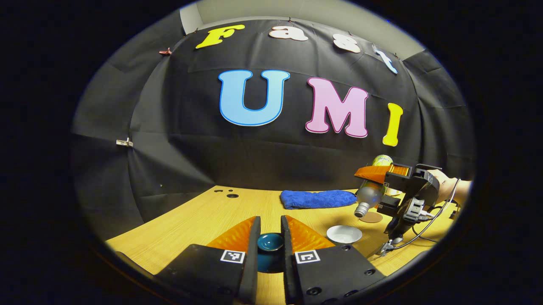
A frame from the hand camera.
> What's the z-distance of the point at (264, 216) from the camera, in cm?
41.6
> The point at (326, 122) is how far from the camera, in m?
0.626
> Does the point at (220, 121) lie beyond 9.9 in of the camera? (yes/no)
yes
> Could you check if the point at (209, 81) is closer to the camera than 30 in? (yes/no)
yes
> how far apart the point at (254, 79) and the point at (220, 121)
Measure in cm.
27.6
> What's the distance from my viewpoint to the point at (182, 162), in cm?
59.5
